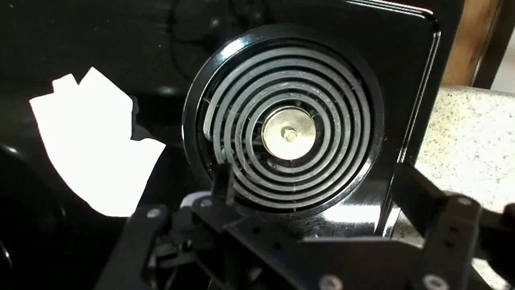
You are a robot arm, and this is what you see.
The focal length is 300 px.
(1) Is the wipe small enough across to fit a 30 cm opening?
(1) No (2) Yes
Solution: (2)
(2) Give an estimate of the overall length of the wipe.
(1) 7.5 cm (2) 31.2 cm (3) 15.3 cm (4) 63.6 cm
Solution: (3)
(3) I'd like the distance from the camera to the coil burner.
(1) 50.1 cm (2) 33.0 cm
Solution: (2)
